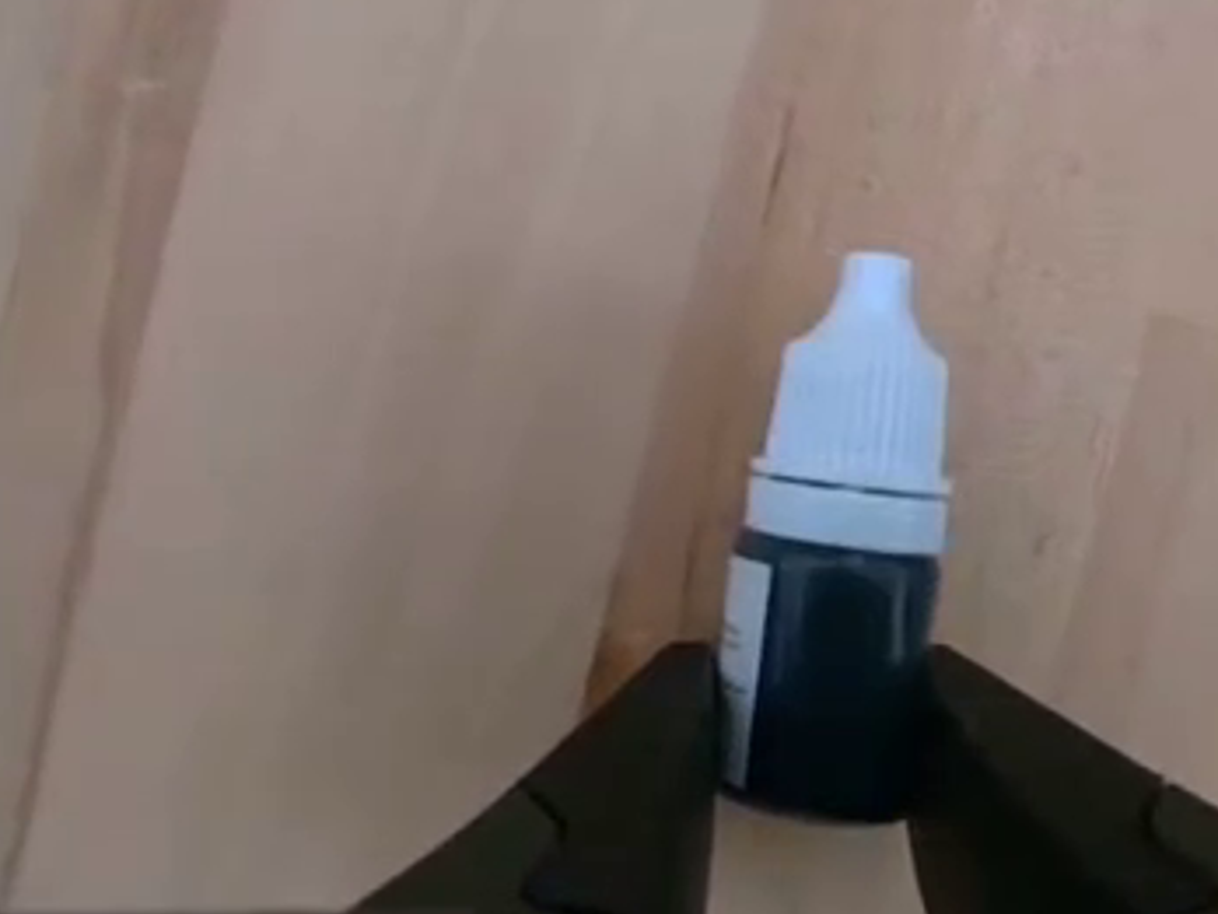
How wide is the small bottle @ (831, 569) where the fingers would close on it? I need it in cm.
1.6 centimeters.
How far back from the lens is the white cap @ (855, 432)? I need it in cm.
9.1 centimeters.
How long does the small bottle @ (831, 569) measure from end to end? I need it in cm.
4.7 centimeters.
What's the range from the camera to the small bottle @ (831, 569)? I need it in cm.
9.0 centimeters.
